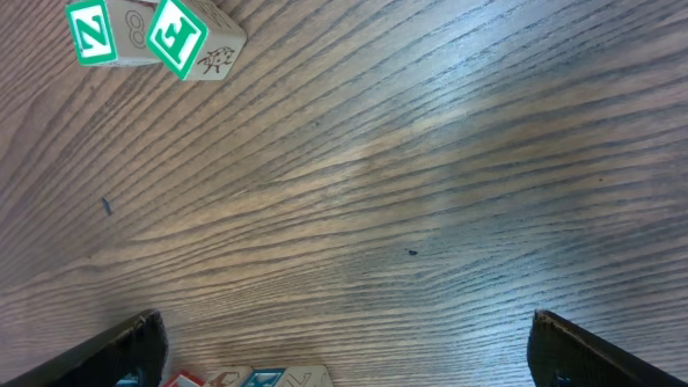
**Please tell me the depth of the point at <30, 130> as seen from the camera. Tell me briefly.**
Roughly 28.0 centimeters from the viewpoint.

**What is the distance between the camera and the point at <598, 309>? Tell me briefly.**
Estimated at 16.7 centimeters.

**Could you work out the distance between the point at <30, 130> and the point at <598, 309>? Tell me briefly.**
38.1 centimeters

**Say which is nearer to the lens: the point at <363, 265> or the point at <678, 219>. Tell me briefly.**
That's the point at <678, 219>.

